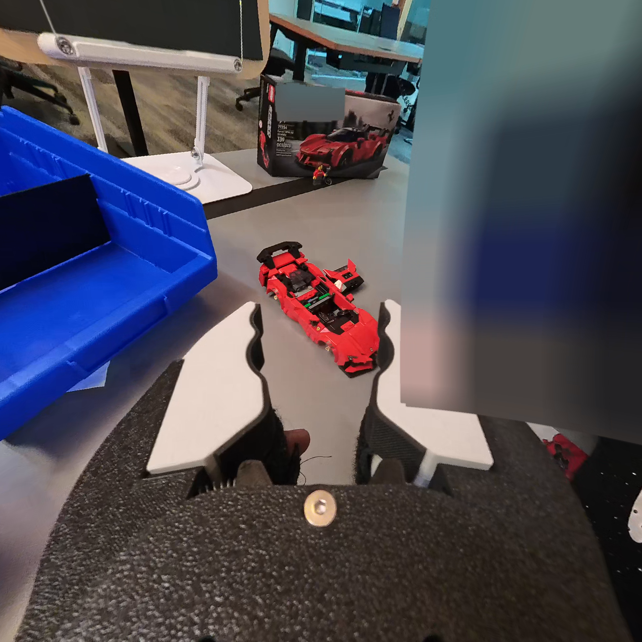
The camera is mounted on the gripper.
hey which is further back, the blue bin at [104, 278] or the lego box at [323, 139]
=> The lego box.
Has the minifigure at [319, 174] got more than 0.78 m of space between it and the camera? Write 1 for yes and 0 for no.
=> 0
